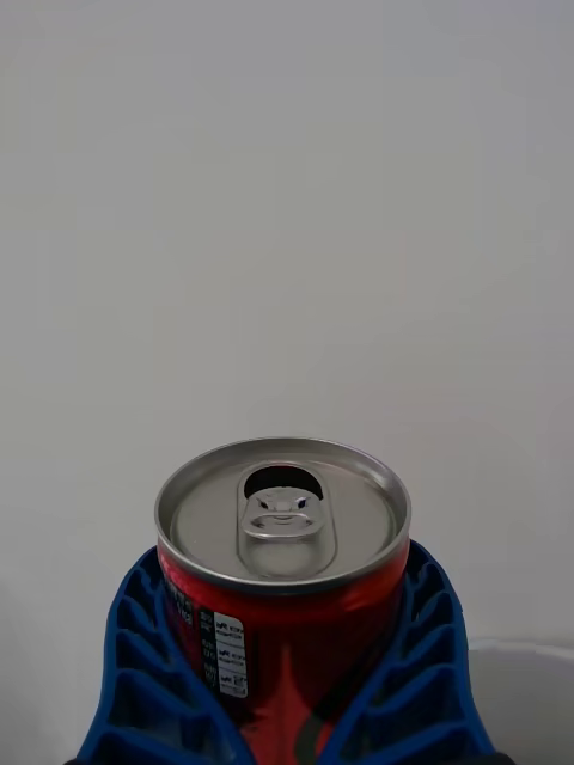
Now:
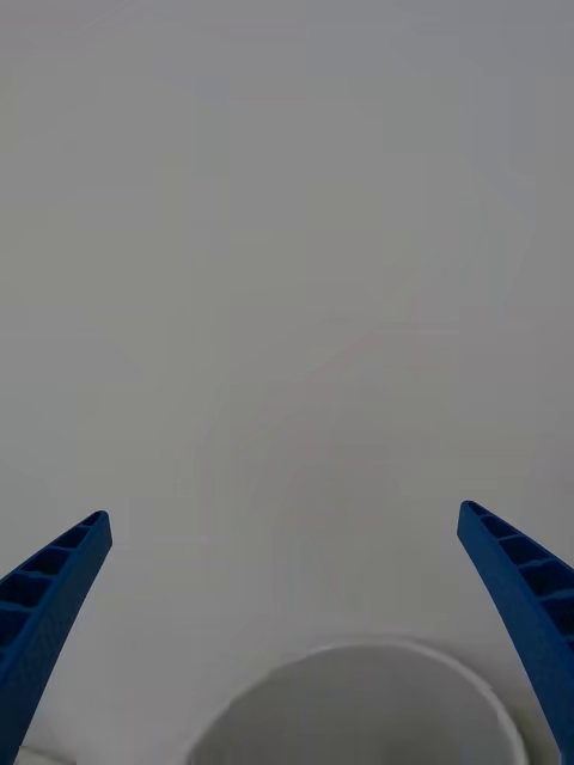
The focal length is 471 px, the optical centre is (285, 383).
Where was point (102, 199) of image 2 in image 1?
[109, 155]
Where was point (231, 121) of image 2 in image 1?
[250, 45]
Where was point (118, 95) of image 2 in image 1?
[120, 40]
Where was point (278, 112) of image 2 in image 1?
[303, 26]
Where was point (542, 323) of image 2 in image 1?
out of view
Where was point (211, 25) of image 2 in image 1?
out of view
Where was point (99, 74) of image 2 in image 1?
[97, 22]
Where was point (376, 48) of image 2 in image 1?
out of view
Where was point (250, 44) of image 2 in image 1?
out of view
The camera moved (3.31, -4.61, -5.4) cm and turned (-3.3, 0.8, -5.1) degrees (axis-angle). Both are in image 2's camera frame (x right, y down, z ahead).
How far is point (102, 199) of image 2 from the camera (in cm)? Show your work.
Same point in image 1: (109, 155)
Lens distortion: small
Corrected for the turn = (109, 155) rotated by (3.3, -0.8, 5.1) degrees = (119, 103)
Shift in y = 103 - 199 = -96 px
Pixels from centre = 103 - 383 = -280 px
Depth = (focal length * move down - pixels from centre * move ahead) / shift = (471 * (-4.61) - (-280) * (-5.4)) / (-96) = (-2171.31 - 1512) / (-96) = -3683.31 / (-96) = 38.4 cm
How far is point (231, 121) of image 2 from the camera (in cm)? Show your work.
Same point in image 1: (250, 45)
Lens distortion: small
Corrected for the turn = (250, 45) rotated by (3.3, -0.8, 5.1) degrees = (274, 0)
Shift in y = 0 - 121 = -121 px
Pixels from centre = 0 - 383 = -383 px
Depth = (focal length * move down - pixels from centre * move ahead) / shift = (471 * (-4.61) - (-383) * (-5.4)) / (-121) = (-2171.31 - 2068.2) / (-121) = -4239.51 / (-121) = 35.0 cm
